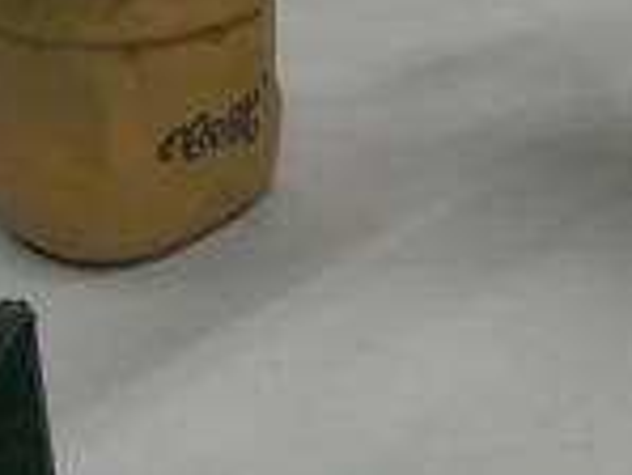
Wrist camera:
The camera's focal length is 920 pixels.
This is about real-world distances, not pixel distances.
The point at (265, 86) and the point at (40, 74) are 59 millimeters apart.
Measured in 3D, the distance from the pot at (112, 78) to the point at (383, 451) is 103 millimeters.
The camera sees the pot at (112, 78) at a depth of 216 millimeters.
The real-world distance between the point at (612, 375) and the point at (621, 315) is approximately 25 millimeters.
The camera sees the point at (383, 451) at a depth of 196 millimeters.
